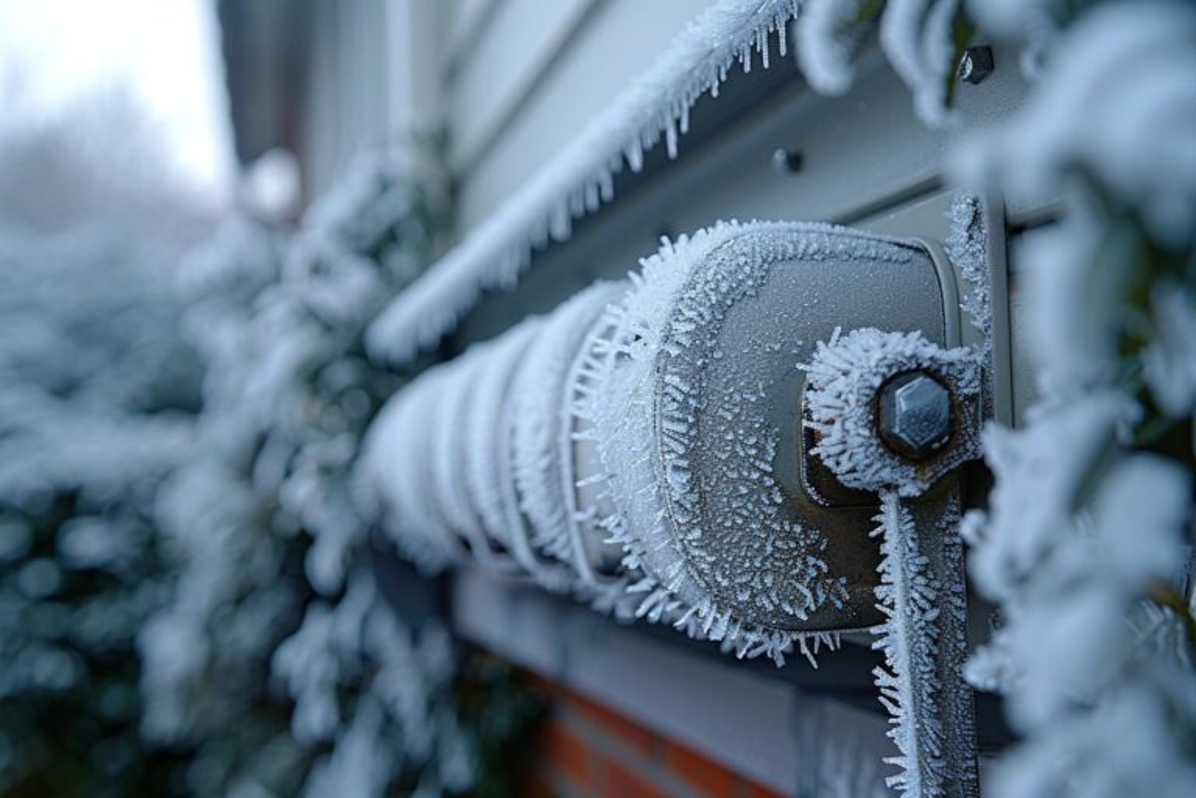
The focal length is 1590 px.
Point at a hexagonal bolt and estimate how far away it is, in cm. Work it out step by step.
Pixel: (914, 415)
Edges: (913, 371), (916, 459)
Apparent size = √((916 - 913)² + (459 - 371)²) = 88 px
Actual size ≈ 1.9 cm
Distance = focal length · actual size / apparent size = 1590 · 1.9 / 88 = 34.3 cm
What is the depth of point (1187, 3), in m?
0.243
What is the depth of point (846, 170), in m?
0.453
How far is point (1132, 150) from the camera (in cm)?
23.2
